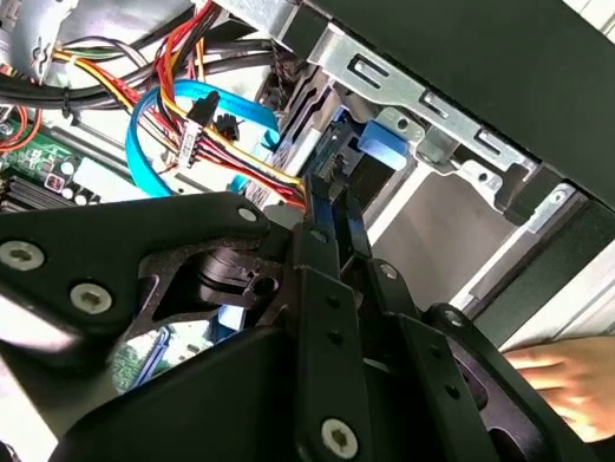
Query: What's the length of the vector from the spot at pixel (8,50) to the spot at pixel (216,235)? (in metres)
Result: Around 0.203 metres
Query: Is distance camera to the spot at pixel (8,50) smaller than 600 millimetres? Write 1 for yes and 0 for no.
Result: 1
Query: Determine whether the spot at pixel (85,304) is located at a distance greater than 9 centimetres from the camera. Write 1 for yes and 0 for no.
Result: 0
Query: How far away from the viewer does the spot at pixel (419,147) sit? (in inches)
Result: Around 6.6 inches
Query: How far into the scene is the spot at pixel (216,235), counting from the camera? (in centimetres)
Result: Around 10.0 centimetres
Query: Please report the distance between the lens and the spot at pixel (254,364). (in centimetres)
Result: Around 8.0 centimetres
